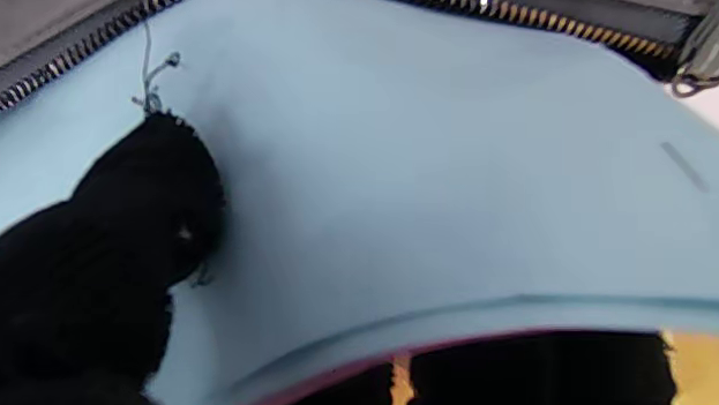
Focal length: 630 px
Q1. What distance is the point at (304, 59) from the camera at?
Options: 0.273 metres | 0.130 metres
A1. 0.130 metres

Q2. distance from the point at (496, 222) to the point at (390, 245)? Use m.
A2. 0.018 metres

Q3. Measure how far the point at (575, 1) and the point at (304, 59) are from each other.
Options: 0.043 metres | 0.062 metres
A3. 0.062 metres

